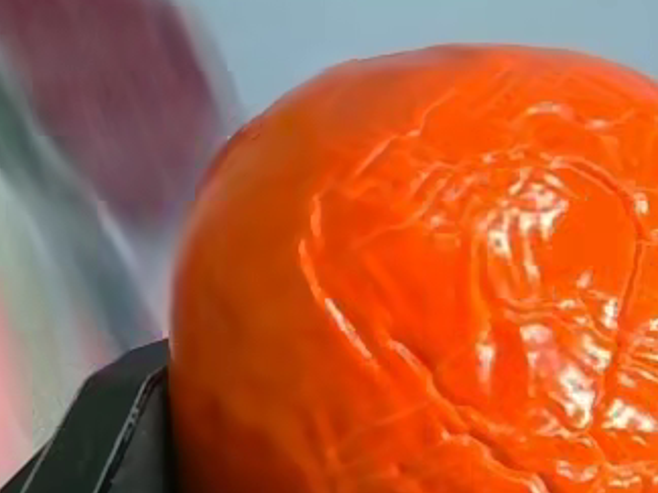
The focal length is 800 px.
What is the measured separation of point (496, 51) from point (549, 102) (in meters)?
0.011

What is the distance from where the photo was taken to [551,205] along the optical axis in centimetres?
6.9

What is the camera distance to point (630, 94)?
3.15 inches

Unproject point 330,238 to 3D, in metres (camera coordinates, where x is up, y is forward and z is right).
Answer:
(0.001, 0.068, 0.000)

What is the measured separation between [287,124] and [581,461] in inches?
1.63

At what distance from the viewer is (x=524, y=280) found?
0.217ft

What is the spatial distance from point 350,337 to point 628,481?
0.089 feet

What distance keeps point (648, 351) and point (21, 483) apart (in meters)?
0.054

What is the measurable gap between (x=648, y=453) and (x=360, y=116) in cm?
3.9

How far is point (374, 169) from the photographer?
0.070 meters

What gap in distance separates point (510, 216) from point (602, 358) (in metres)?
0.014

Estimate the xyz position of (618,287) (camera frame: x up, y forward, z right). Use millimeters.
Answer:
(-3, 68, 25)

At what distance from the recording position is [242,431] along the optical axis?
0.228 feet

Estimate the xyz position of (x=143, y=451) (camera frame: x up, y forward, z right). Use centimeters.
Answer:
(-1.9, 7.2, -1.7)

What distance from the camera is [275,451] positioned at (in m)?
0.068

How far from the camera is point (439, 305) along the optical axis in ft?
0.213

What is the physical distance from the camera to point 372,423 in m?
0.066

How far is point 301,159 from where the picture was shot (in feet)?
0.241
